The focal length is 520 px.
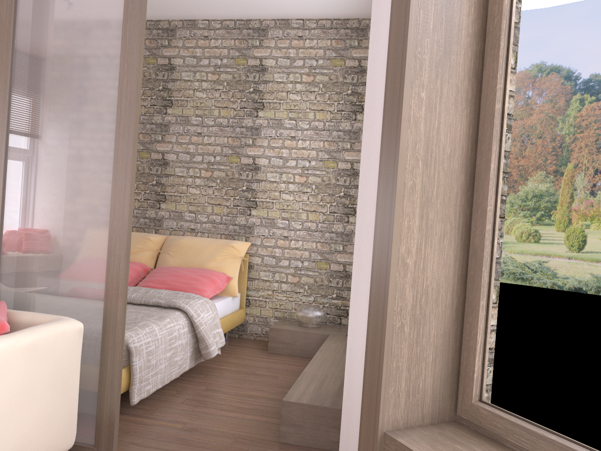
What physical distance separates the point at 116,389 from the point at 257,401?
128cm

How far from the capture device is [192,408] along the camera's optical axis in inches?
131

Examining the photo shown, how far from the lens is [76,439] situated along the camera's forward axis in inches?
99.3

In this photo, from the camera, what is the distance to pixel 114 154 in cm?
247

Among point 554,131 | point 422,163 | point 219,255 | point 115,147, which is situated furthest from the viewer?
point 219,255

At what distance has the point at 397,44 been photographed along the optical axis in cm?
199

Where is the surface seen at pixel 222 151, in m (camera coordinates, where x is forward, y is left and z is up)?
(5.35, 0.81, 0.76)

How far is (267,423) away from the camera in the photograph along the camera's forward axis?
125 inches

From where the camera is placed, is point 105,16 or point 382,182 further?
point 105,16

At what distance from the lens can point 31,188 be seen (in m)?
2.57

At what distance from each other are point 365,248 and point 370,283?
0.15m

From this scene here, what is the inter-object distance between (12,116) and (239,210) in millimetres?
2866

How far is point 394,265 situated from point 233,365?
8.97ft

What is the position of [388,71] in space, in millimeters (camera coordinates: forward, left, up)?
(2030, -345, 601)

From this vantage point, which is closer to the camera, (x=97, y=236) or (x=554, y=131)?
(x=554, y=131)

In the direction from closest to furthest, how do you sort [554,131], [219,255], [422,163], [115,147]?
1. [554,131]
2. [422,163]
3. [115,147]
4. [219,255]

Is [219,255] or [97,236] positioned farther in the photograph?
[219,255]

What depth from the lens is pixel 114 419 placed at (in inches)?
97.1

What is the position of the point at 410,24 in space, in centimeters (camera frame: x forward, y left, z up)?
(194, -41, 75)

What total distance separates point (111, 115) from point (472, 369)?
1969 mm

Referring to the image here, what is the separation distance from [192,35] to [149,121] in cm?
101

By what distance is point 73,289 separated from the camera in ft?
8.28

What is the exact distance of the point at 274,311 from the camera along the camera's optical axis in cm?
524
